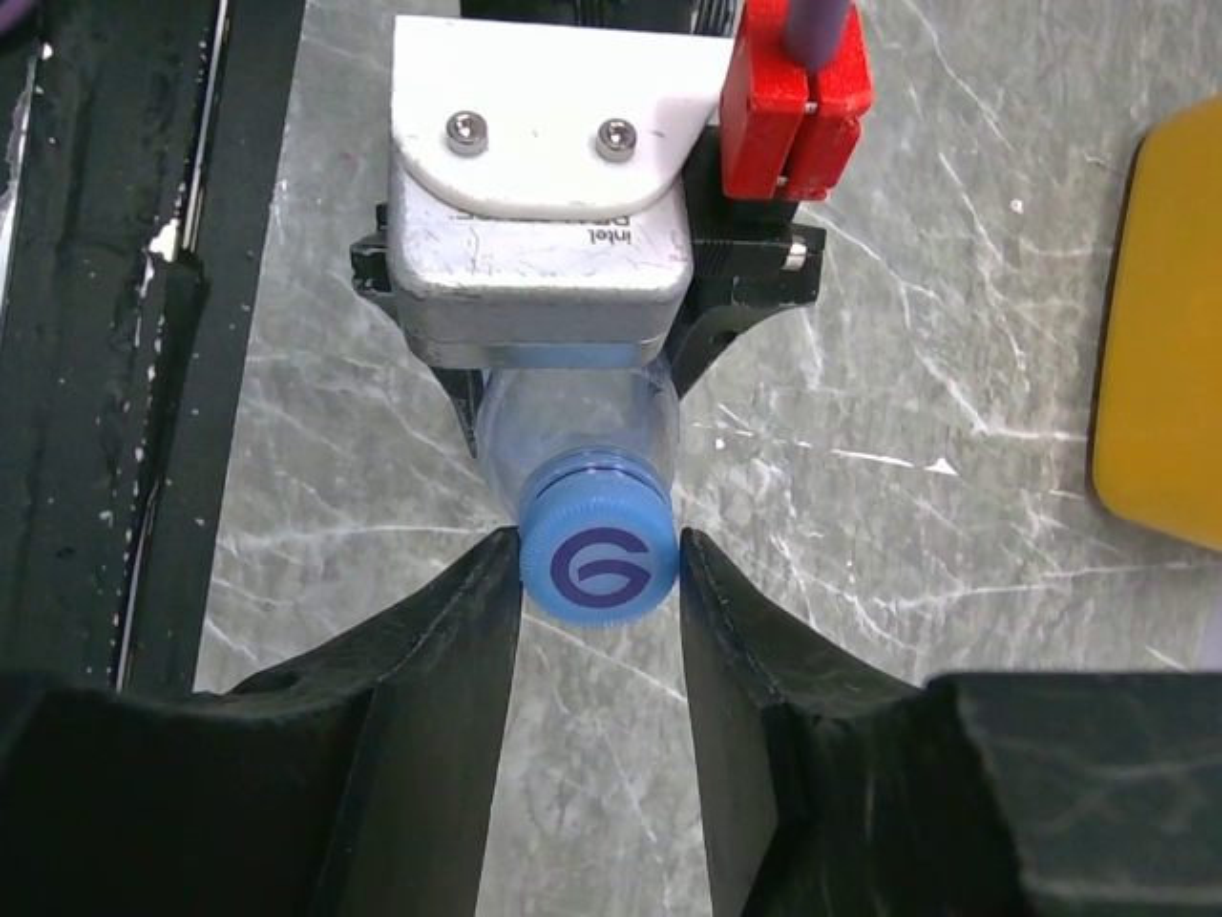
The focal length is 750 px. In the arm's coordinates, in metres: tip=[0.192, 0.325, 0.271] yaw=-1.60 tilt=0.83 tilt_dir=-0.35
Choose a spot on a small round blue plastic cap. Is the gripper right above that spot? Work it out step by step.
Small round blue plastic cap: at (600, 545)
Where the gripper would land: (598, 547)
Error right in the image ≈ -0.001 m
Error up in the image ≈ 0.002 m
Image right, in the arm's axes = (cos(yaw), sin(yaw)) = (cos(-1.60), sin(-1.60)) = (-0.029, -1.000)
Image up, in the arm's axes = (-sin(yaw), cos(yaw)) = (1.000, -0.029)
Move = error right × image right + error up × image up = -0.001 × (-0.029, -1.000) + 0.002 × (1.000, -0.029) = (0.002, 0.001) m
Goal = tip + move = (0.192, 0.325) + (0.002, 0.001) = (0.194, 0.326) m
Length of the move = √(0.002² + 0.001²) = 0.002 m
Lined up (within 0.02 m)? 0.002 < 0.02, so yes
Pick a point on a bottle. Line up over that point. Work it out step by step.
Bottle: at (575, 444)
Where the gripper would land: (598, 547)
Error right in the image ≈ -0.004 m
Error up in the image ≈ 0.020 m
Image right, in the arm's axes = (cos(yaw), sin(yaw)) = (cos(-1.60), sin(-1.60)) = (-0.029, -1.000)
Image up, in the arm's axes = (-sin(yaw), cos(yaw)) = (1.000, -0.029)
Move = error right × image right + error up × image up = -0.004 × (-0.029, -1.000) + 0.020 × (1.000, -0.029) = (0.020, 0.003) m
Goal = tip + move = (0.192, 0.325) + (0.020, 0.003) = (0.212, 0.328) m
Length of the move = √(0.020² + 0.003²) = 0.02022 m
Lined up before moving (within 0.02 m)? 0.02022 ≥ 0.02, so no
